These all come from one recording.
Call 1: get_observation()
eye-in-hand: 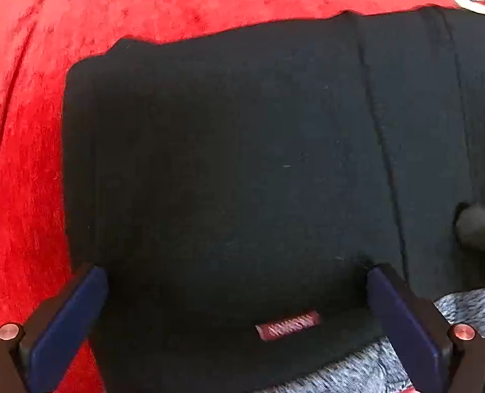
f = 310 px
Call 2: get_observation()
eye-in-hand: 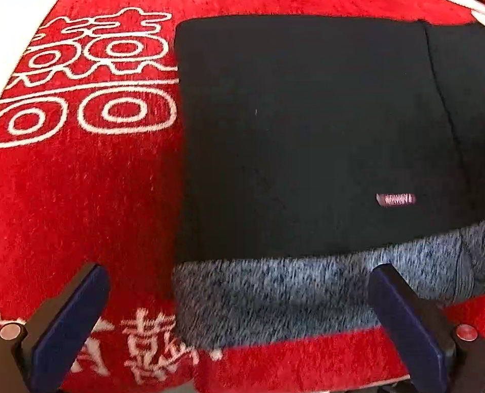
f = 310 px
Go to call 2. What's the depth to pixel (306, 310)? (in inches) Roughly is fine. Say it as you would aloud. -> five inches
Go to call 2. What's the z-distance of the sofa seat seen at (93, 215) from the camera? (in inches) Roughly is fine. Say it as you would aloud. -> eight inches
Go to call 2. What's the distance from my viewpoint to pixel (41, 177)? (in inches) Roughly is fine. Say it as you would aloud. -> eight inches
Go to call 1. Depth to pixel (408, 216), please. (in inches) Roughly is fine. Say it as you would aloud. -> five inches
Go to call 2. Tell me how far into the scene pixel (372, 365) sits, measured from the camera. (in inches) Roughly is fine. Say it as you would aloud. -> eight inches
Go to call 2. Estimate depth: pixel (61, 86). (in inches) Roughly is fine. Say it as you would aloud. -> nine inches
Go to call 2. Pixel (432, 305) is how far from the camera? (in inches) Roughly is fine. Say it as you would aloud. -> three inches
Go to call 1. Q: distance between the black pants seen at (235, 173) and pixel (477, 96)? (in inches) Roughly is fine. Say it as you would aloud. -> five inches
